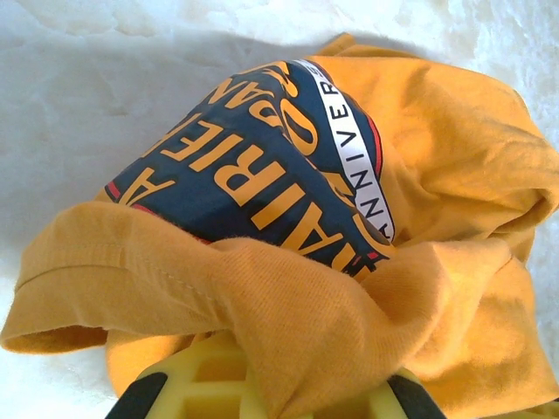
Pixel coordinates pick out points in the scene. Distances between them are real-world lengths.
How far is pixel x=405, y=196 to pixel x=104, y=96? 19.5cm.
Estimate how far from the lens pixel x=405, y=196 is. 23.7cm.
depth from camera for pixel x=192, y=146 12.8cm.
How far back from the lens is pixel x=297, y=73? 17.7cm.
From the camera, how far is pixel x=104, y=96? 17.4cm.
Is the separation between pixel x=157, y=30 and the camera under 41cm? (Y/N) Y.
